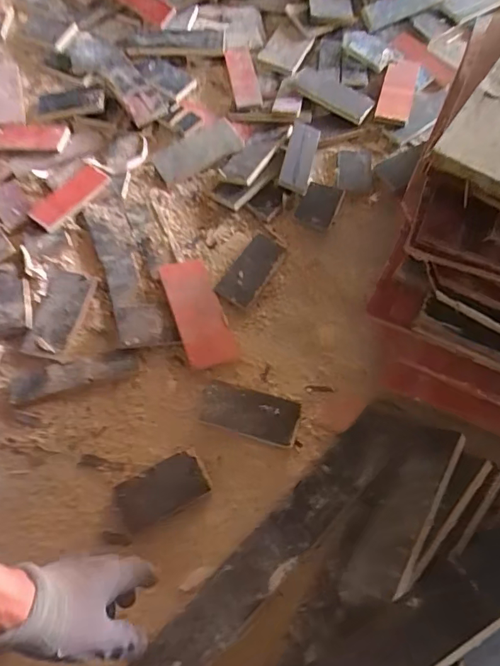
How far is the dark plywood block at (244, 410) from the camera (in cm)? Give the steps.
Edge pixels: (201, 400), (297, 427)
Actual span ≈ 13.3 cm
Span in pixels = √((297 − 201)² + (427 − 400)²) = 100 px
Focal length ≈ 470 px
Depth = focal length × actual span ÷ span in pixels = 470 × 13.3 ÷ 100 = 62.5 cm
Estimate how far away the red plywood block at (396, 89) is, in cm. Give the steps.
Edge pixels: (405, 60), (389, 124)
Actual span ≈ 12.3 cm
Span in pixels = √((405 − 389)² + (124 − 60)²) = 66 px
Depth = focal length × actual span ÷ span in pixels = 470 × 12.3 ÷ 66 = 87.6 cm
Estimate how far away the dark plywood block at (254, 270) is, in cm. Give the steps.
Edge pixels: (274, 239), (227, 301)
Actual span ≈ 12.0 cm
Span in pixels = √((274 − 227)² + (301 − 239)²) = 78 px
Depth = focal length × actual span ÷ span in pixels = 470 × 12.0 ÷ 78 = 72.3 cm
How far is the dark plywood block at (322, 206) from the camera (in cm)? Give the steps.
Edge pixels: (326, 185), (308, 227)
Actual span ≈ 7.5 cm
Span in pixels = √((326 − 308)² + (227 − 185)²) = 46 px
Depth = focal length × actual span ÷ span in pixels = 470 × 7.5 ÷ 46 = 76.6 cm
